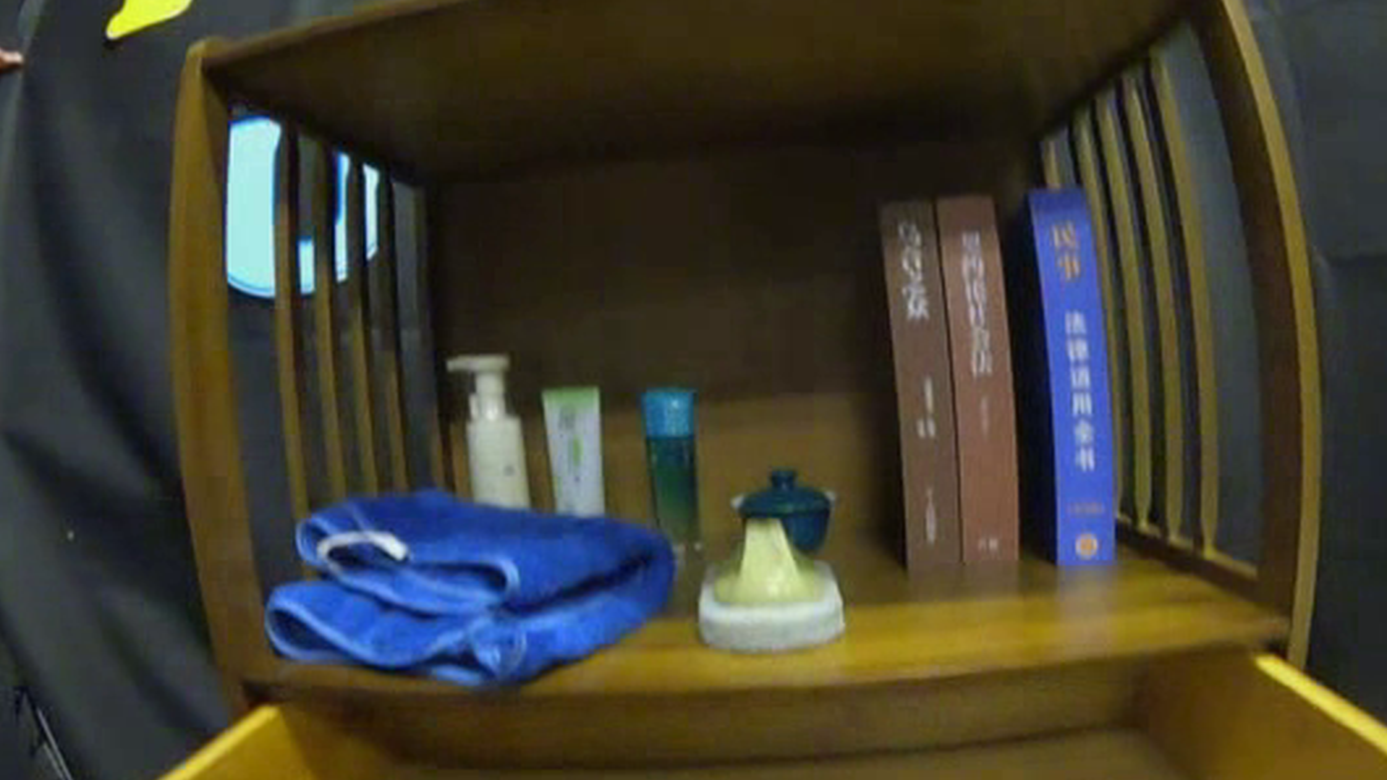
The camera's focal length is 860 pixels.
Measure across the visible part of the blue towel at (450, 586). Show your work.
Actual span: about 18.9 cm
Opposite edges: (314, 566), (651, 617)
Span in pixels = sqrt((651 - 314)^2 + (617 - 566)^2) = 341 px
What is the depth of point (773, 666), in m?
0.390
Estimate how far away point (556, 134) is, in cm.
57.5
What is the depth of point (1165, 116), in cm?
41.4
